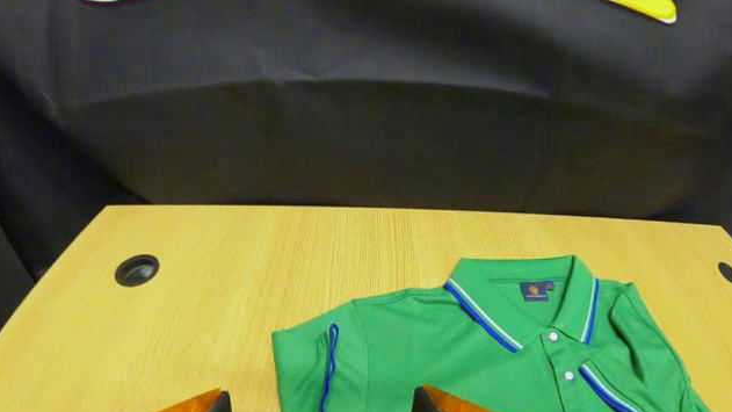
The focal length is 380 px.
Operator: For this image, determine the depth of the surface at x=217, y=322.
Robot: 28.3 cm.
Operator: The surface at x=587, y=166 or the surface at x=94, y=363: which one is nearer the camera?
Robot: The surface at x=94, y=363.
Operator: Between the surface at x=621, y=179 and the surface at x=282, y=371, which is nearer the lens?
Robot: The surface at x=282, y=371.
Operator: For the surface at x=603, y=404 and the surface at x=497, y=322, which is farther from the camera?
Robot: The surface at x=497, y=322.
